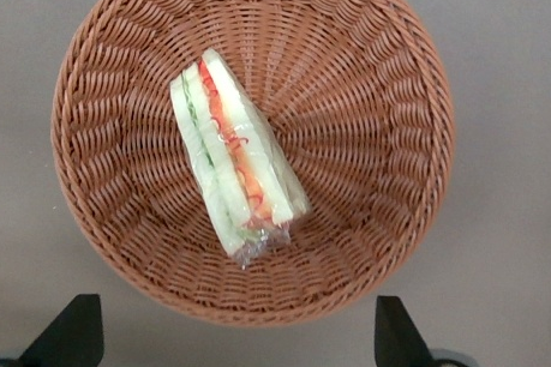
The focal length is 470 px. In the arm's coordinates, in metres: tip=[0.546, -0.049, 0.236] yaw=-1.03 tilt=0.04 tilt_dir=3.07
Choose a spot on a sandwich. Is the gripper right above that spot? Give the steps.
Sandwich: at (235, 161)
Where the gripper would land: (259, 203)
Gap right in the image ≈ -0.016 m
Gap up in the image ≈ 0.021 m
Image right, in the arm's axes = (cos(yaw), sin(yaw)) = (cos(-1.03), sin(-1.03)) = (0.515, -0.857)
Image up, in the arm's axes = (-sin(yaw), cos(yaw)) = (0.857, 0.515)
Move = gap right × image right + gap up × image up = -0.016 × (0.515, -0.857) + 0.021 × (0.857, 0.515) = (0.010, 0.025) m
Target = tip + move = (0.546, -0.049) + (0.010, 0.025) = (0.556, -0.024) m
Distance to move = √(0.010² + 0.025²) = 0.027 m
Lined up (within 0.02 m)? 0.027 ≥ 0.02, so no
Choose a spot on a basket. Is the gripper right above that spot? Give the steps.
Basket: at (394, 89)
Where the gripper would land: (259, 203)
Gap right in the image ≈ 0.098 m
Gap up in the image ≈ 0.061 m
Image right, in the arm's axes = (cos(yaw), sin(yaw)) = (cos(-1.03), sin(-1.03)) = (0.515, -0.857)
Image up, in the arm's axes = (-sin(yaw), cos(yaw)) = (0.857, 0.515)
Move = gap right × image right + gap up × image up = 0.098 × (0.515, -0.857) + 0.061 × (0.857, 0.515) = (0.103, -0.053) m
Target = tip + move = (0.546, -0.049) + (0.103, -0.053) = (0.649, -0.102) m
Distance to move = √(0.103² + (-0.053)²) = 0.116 m
Lined up (within 0.02 m)? 0.116 ≥ 0.02, so no
